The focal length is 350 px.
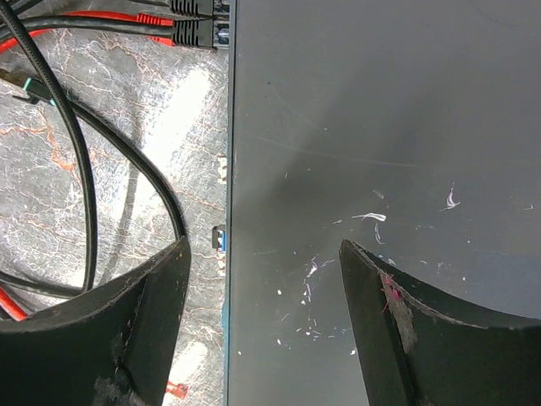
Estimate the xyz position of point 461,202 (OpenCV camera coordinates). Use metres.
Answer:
(0.094, 0.000, 0.169)

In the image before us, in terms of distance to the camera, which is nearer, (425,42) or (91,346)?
(91,346)

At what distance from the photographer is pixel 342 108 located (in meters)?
0.16

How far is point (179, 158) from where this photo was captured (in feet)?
0.71

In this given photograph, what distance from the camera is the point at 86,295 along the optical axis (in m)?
0.09

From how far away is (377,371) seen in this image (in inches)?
4.01

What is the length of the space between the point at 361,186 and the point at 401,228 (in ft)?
0.10

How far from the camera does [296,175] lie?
0.17 meters

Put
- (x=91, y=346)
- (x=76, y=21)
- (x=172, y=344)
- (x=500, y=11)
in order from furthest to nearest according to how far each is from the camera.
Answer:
(x=76, y=21) → (x=500, y=11) → (x=172, y=344) → (x=91, y=346)

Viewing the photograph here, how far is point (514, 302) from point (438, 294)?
0.417ft

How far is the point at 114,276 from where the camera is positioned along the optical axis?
0.25 meters

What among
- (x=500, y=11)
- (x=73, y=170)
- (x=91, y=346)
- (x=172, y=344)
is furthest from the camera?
(x=73, y=170)

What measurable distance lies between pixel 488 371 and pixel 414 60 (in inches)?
5.41

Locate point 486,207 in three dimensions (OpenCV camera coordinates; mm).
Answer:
(106, 2, 169)

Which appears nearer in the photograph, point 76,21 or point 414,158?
point 414,158

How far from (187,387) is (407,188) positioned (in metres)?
0.22

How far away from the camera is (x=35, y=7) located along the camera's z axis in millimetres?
201

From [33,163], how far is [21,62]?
2.51 inches

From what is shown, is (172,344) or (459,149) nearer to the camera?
(172,344)

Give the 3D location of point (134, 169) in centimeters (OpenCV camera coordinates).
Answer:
(-8.9, -2.2, 22.3)

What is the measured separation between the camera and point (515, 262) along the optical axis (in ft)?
0.57

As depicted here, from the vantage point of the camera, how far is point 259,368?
20.6cm

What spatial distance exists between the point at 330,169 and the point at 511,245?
9.9 centimetres
